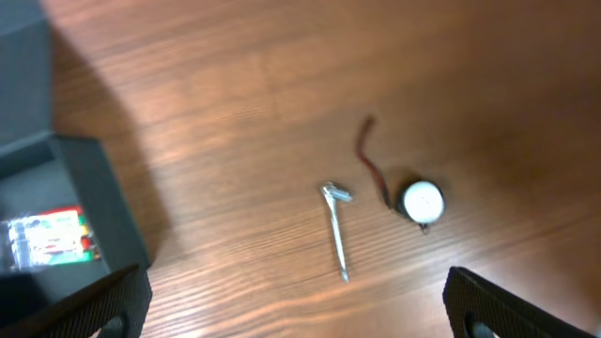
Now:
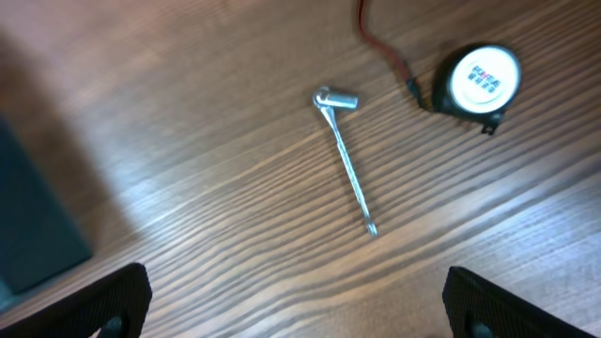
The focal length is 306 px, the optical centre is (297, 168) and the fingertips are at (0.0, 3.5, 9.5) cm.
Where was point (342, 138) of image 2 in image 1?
[336, 216]
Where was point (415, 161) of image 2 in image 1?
[379, 240]
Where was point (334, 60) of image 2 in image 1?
[340, 167]
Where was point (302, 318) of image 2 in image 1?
[289, 328]
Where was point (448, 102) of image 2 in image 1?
[403, 209]
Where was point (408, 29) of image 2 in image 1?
[387, 158]
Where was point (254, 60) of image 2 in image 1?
[290, 156]
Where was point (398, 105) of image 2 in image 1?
[374, 203]
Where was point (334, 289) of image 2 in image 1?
[313, 312]
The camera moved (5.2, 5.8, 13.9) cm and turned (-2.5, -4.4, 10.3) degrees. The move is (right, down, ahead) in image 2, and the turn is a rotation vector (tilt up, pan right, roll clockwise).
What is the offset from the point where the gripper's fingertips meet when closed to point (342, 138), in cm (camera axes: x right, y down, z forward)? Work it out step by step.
In image 1: (336, 216)
Lens distortion: small
Without the rotation = (336, 216) rotated by (2.5, 4.4, -10.3) degrees = (367, 193)
Shift in y = 193 - 138 = 55 px
Pixels from centre = 193 - 168 = 25 px
Depth = (focal length * move down - pixels from centre * move ahead) / shift = (306 * 5.8 - 25 * 13.9) / 55 = (1774.8 - 347.5) / 55 = 1427.3 / 55 = 26.0 cm
Right of the camera = (x - centre x) * depth / focal length = (342 - 297) * 26.0 / 306 = 3.8 cm
Down from the camera = (y - centre y) * depth / focal length = (138 - 168) * 26.0 / 306 = -2.5 cm
From the fingertips = (right, down, depth) - fingertips = (3.8, -2.5, 26.0) - (0.0, 3.5, 9.5) = (3.8, -6.0, 16.5) cm
Would closing now pinch that exact spot? no
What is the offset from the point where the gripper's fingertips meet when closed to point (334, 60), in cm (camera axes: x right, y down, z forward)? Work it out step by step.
In image 1: (340, 167)
Lens distortion: small
Without the rotation = (340, 167) rotated by (2.5, 4.4, -10.3) degrees = (362, 144)
Shift in y = 144 - 60 = 84 px
Pixels from centre = 144 - 168 = -24 px
Depth = (focal length * move down - pixels from centre * move ahead) / shift = (306 * 5.8 - (-24) * 13.9) / 84 = (1774.8 - (-333.6)) / 84 = 2108.4 / 84 = 25.1 cm
Right of the camera = (x - centre x) * depth / focal length = (334 - 297) * 25.1 / 306 = 3.0 cm
Down from the camera = (y - centre y) * depth / focal length = (60 - 168) * 25.1 / 306 = -8.9 cm
From the fingertips = (right, down, depth) - fingertips = (3.0, -8.9, 25.1) - (0.0, 3.5, 9.5) = (3.0, -12.4, 15.6) cm
Would closing now pinch that exact spot? no
